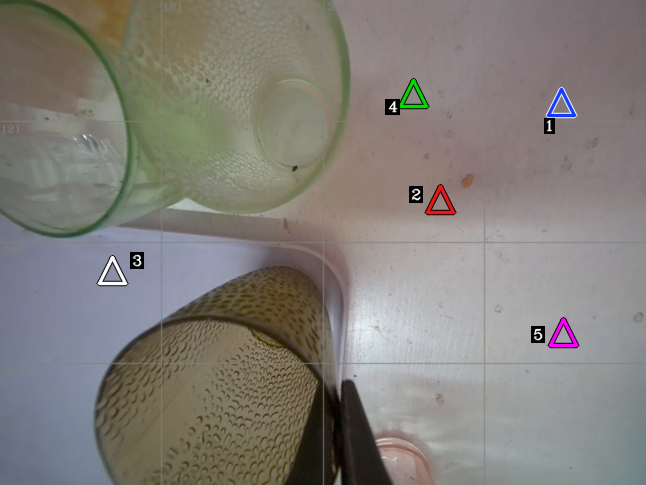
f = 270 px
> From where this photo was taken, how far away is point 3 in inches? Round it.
8 inches
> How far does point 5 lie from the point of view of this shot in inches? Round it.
6 inches
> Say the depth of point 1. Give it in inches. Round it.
5 inches
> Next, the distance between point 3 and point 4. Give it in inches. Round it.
9 inches
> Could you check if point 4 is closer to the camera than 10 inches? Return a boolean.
True
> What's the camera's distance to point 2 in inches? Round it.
6 inches
